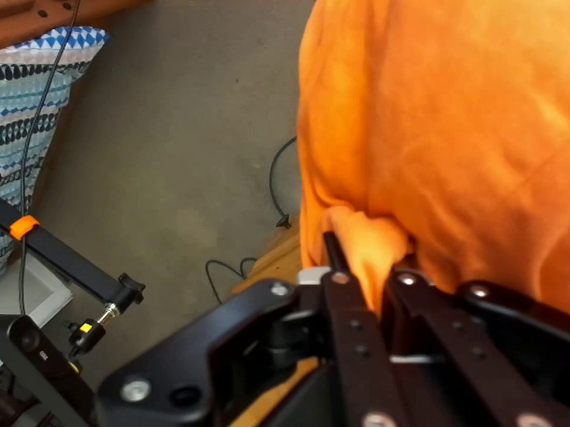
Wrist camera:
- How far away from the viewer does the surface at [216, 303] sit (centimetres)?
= 226.0
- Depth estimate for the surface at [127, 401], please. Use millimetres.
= 80
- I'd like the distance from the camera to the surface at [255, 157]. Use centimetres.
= 156.0
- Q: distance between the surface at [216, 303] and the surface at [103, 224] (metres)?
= 0.722
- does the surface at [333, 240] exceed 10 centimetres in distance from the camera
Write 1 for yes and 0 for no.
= 1
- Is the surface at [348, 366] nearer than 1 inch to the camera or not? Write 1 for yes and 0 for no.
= 0
